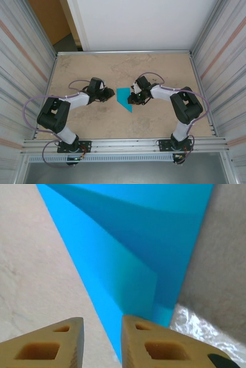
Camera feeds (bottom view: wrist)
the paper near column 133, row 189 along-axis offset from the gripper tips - 3.1 cm
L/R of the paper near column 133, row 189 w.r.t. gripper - right
